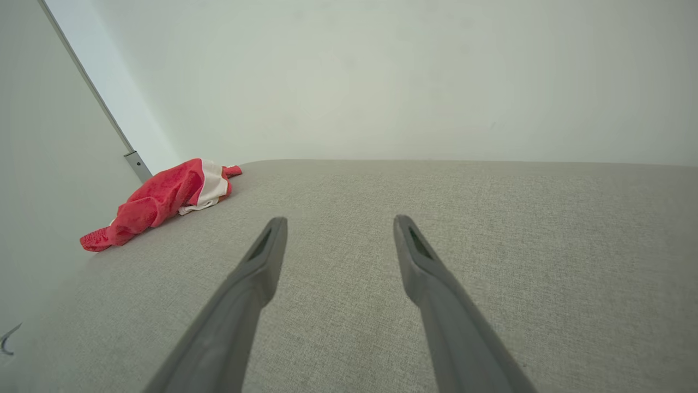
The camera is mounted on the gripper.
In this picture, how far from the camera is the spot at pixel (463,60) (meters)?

0.446 meters

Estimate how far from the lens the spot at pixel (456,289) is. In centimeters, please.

7.6 centimeters

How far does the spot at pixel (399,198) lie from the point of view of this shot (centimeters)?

31.1 centimeters

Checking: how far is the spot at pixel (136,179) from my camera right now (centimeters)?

97.4 centimeters

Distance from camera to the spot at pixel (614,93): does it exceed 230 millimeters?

Yes

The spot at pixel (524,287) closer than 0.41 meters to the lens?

Yes

